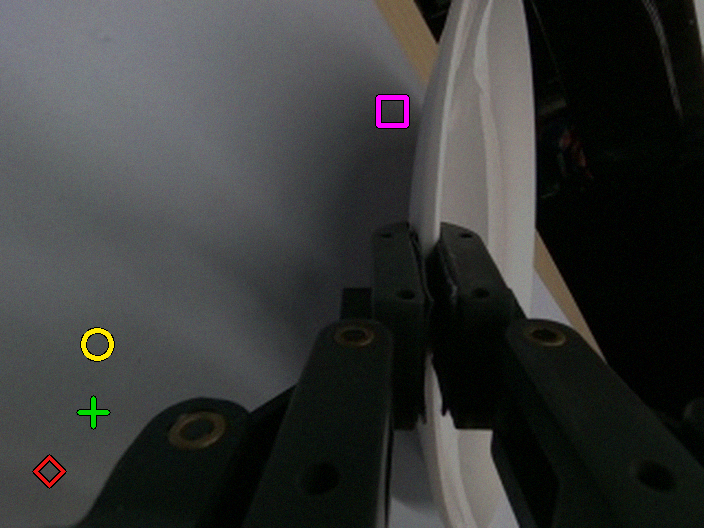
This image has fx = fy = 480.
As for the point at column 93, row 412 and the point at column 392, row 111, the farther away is the point at column 392, row 111.
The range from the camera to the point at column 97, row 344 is 9.4 cm.
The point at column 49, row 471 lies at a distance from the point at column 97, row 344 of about 2.2 cm.
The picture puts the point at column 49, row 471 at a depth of 8.4 cm.
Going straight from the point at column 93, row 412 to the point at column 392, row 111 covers 16.2 cm.
